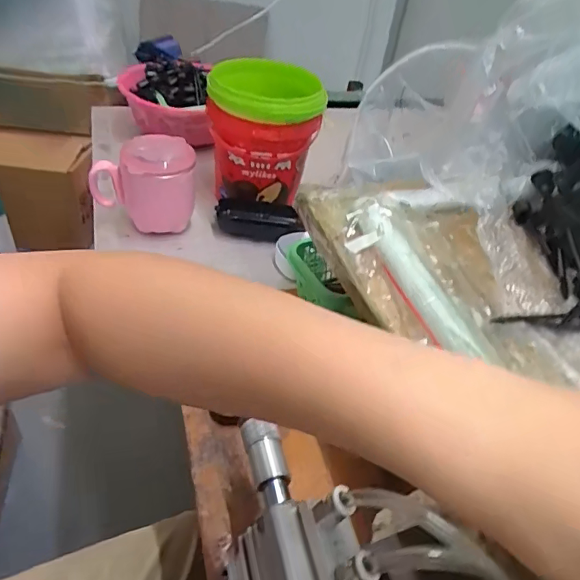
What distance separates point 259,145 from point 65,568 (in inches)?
17.75

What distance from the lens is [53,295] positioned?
0.219m

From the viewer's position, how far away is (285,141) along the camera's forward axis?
21.13 inches

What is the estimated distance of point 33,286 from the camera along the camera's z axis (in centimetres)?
21.7

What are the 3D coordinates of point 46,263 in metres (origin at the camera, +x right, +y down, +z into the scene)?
(-0.115, -0.012, 0.232)

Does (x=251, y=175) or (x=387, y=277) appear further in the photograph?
(x=251, y=175)

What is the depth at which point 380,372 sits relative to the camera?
153 mm

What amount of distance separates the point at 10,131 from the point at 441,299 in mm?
1629

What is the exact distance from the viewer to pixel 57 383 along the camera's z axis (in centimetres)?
24.1

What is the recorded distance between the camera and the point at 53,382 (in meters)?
0.237

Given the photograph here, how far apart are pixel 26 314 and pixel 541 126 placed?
0.466 m

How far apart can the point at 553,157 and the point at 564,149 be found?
12mm

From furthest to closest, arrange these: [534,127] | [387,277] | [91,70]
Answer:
[91,70]
[534,127]
[387,277]

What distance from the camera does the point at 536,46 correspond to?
32.6 cm

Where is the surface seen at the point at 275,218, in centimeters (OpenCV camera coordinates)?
(-1.8, -8.7, 60.2)

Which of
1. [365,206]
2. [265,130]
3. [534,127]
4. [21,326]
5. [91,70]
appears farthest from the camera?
[91,70]

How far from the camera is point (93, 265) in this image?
228 millimetres

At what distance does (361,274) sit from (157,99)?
19.51 inches

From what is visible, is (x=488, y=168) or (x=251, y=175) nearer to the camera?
(x=488, y=168)

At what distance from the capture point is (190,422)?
39.0 centimetres

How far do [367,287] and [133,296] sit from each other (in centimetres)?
16.7

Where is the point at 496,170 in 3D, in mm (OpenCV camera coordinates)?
(162, -94, 385)
